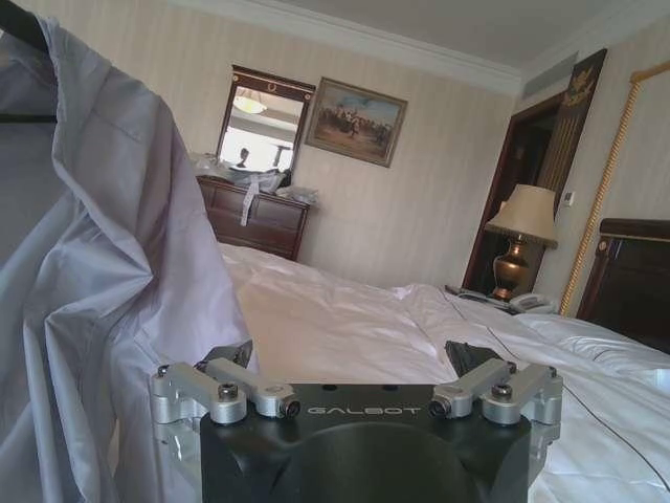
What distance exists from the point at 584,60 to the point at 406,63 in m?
1.478

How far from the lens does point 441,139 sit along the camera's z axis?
3785mm

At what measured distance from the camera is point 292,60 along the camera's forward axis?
367.4cm

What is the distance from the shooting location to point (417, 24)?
3.362 metres

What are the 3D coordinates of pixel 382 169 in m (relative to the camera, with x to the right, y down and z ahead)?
(0.489, -0.791, 3.807)

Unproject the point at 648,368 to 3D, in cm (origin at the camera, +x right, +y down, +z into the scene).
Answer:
(97.6, 34.9, 124.1)

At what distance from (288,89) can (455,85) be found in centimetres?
152.9

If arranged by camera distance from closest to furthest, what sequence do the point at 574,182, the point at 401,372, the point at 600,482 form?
the point at 600,482 < the point at 401,372 < the point at 574,182

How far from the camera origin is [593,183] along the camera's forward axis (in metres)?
2.356

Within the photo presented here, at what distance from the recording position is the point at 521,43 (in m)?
3.234

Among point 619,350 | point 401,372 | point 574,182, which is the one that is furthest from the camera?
point 574,182

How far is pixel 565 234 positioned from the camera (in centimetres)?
248.6

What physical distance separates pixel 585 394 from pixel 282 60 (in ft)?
11.973

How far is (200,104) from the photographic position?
369.7 cm

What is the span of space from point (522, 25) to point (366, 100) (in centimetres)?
134.0

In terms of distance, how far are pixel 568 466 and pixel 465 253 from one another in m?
3.523

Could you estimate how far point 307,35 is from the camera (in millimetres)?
3652

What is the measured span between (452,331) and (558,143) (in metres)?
2.308

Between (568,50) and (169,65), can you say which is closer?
(568,50)

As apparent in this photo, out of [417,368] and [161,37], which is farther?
[161,37]

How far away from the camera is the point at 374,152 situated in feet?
12.393

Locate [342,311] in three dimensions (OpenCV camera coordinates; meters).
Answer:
(0.039, 0.174, 1.246)
